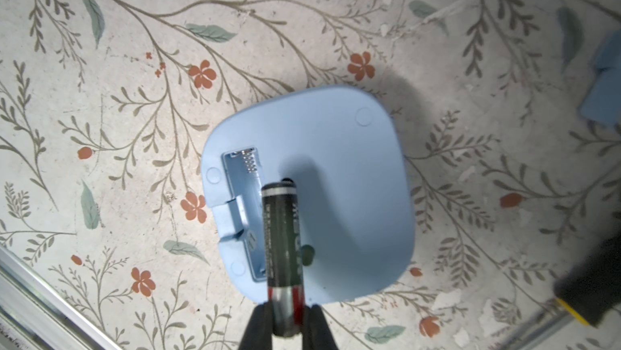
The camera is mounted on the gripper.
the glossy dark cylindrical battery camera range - 9.1 centimetres
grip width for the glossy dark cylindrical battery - 1.2 centimetres
